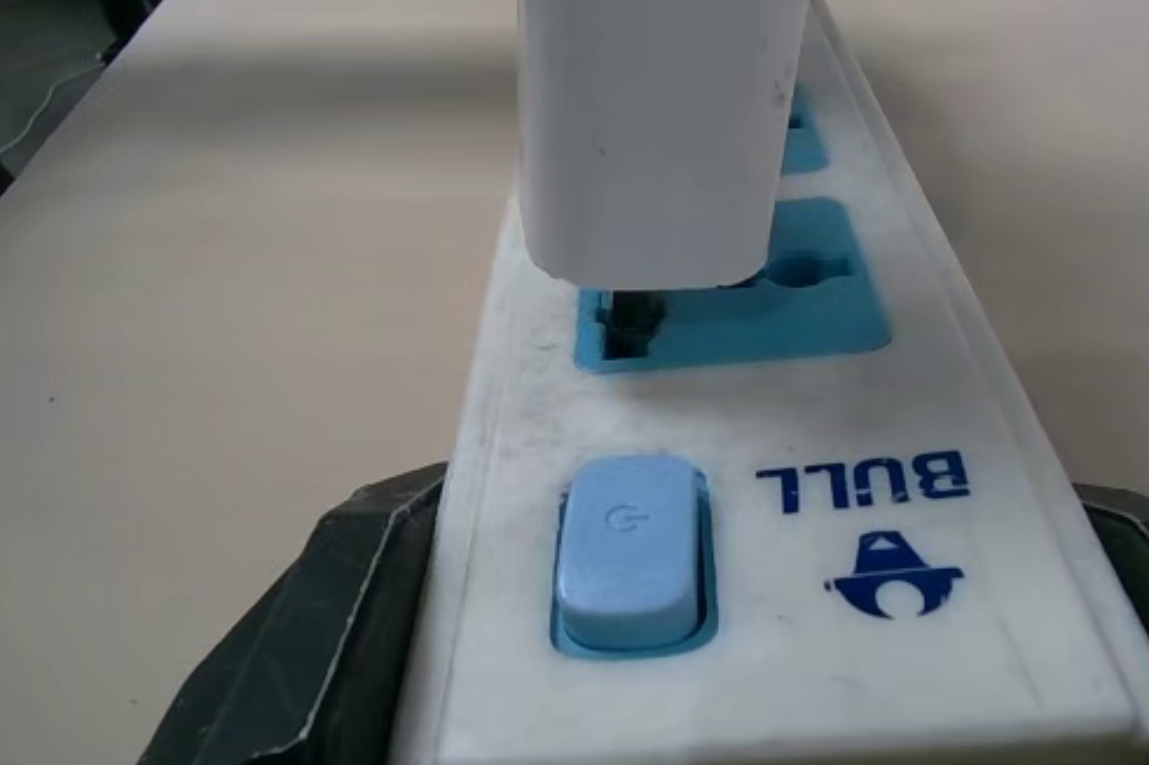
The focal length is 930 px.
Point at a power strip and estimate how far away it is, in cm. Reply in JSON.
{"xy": [927, 653], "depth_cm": 6.5}
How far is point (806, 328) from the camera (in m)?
0.09
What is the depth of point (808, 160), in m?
0.13
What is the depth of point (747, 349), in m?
0.09
